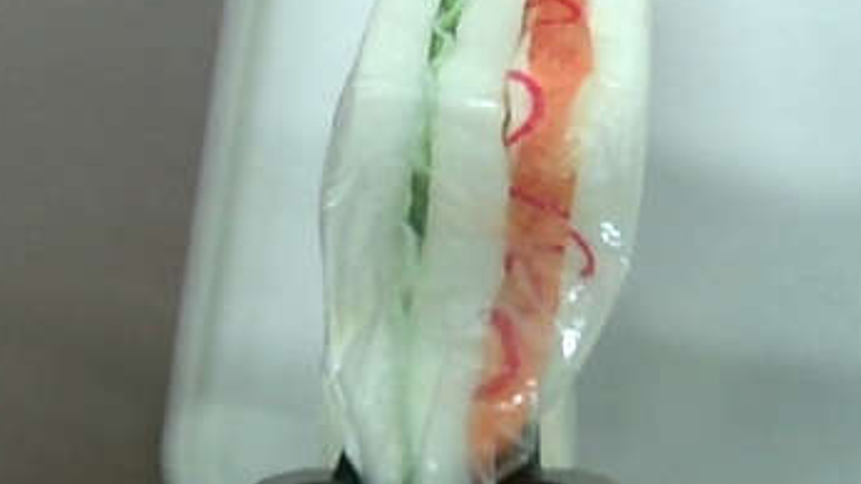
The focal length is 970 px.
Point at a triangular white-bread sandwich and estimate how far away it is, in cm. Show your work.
Position in the image: (490, 120)
Endpoints: (322, 215), (631, 244)
Size in the image = √((631 - 322)² + (244 - 215)²) = 310 px
Real size ≈ 4.4 cm
Distance from the camera = focal length · real size / size in the image = 970 · 4.4 / 310 = 13.8 cm
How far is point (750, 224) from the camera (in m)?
0.301
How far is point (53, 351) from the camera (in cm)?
30.9
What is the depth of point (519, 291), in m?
0.134
